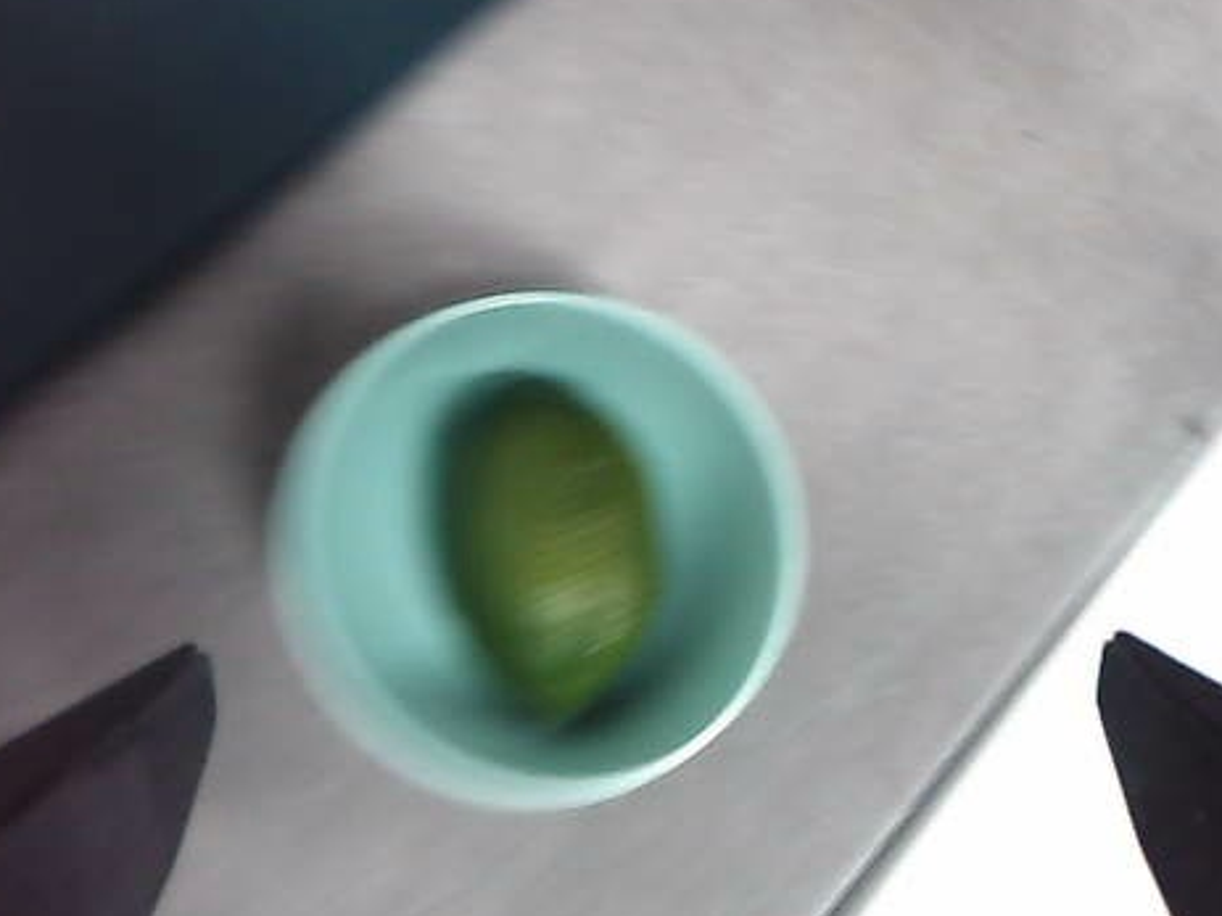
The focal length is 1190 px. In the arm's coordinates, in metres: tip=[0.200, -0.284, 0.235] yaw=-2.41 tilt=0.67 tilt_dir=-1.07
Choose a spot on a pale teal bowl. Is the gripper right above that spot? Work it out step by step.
Pale teal bowl: pixel (381, 626)
Where the gripper would land: (533, 717)
Error right in the image ≈ -0.038 m
Error up in the image ≈ 0.022 m
Image right, in the arm's axes = (cos(yaw), sin(yaw)) = (cos(-2.41), sin(-2.41)) = (-0.744, -0.668)
Image up, in the arm's axes = (-sin(yaw), cos(yaw)) = (0.668, -0.744)
Move = error right * image right + error up * image up = -0.038 * (-0.744, -0.668) + 0.022 * (0.668, -0.744) = (0.043, 0.009) m
Target = tip + move = (0.200, -0.284) + (0.043, 0.009) = (0.243, -0.275) m
Length of the move = sqrt(0.043^2 + 0.009^2) = 0.044 m
Lined up (within 0.02 m)? 0.044 >= 0.02, so no
